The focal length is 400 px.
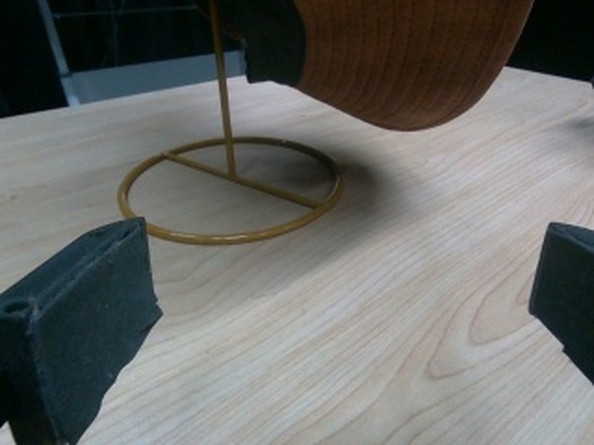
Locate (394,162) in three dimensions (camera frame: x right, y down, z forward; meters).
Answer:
(0.080, -0.050, 0.331)

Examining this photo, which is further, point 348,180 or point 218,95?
point 218,95

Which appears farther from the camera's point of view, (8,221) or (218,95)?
(218,95)

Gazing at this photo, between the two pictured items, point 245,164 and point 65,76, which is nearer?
point 245,164

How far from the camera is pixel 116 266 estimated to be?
0.08 meters

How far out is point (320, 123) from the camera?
16.16 inches

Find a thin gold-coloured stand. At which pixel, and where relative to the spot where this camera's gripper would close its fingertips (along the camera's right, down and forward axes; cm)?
(229, 186), offset (-6.1, -3.4, 18.4)

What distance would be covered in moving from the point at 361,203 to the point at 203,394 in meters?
0.17

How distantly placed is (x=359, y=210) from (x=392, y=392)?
134 mm

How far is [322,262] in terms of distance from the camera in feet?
0.73

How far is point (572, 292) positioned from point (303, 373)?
10.8 centimetres

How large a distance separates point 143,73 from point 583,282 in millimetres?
1857

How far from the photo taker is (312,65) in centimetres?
19.7

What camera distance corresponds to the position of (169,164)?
332 mm

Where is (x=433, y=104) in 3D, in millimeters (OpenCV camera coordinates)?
(70, -60, 205)

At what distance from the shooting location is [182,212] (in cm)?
26.8

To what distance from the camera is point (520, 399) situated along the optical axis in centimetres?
14.9

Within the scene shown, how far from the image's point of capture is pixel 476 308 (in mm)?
189
